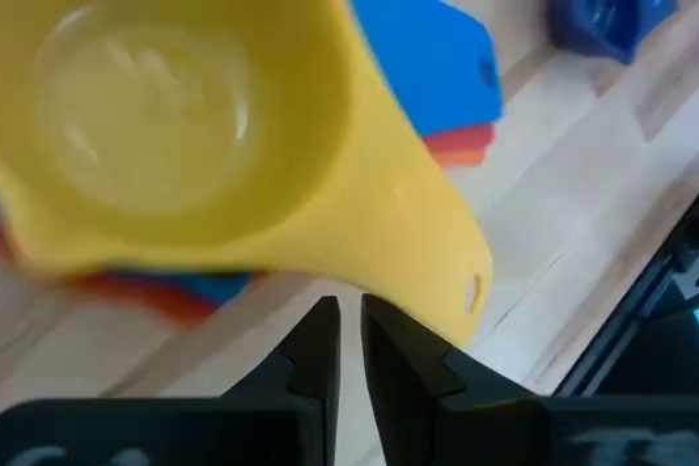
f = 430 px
**Question:** In a straight line, how far is the blue cup near (437, 59) from the fingertips?
**Answer:** 4.4 inches.

**Question:** Estimate how far the red cup near (464, 142) sits to the left or right of the gripper tips.
**Answer:** Right: 2.2 inches.

**Question:** Estimate the camera's range to the red cup near (464, 142).
**Answer:** 7.2 inches.

